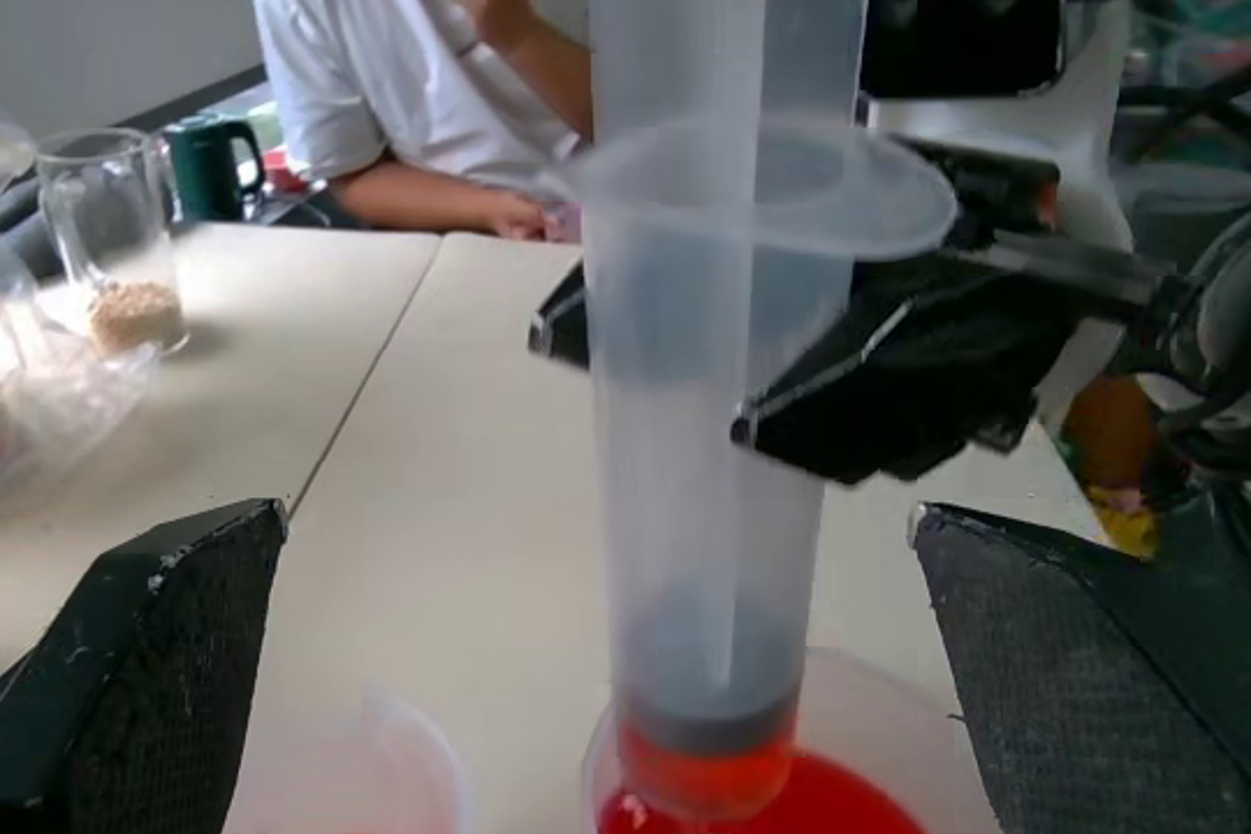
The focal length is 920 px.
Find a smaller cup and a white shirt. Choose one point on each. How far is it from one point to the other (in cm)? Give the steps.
Smaller cup: pixel (105, 181), depth ≈ 53.3 cm
White shirt: pixel (378, 66), depth ≈ 95.9 cm
Offset across the image ≈ 27.5 cm
Depth offset = 95.9 − 53.3 = 42.6 cm
Straight-line distance = √(offset across the image² + depth offset²) = √(27.5² + 42.6²) = 50.7 cm
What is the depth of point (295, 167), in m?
1.053
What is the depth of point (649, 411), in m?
0.125
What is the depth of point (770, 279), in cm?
11.2
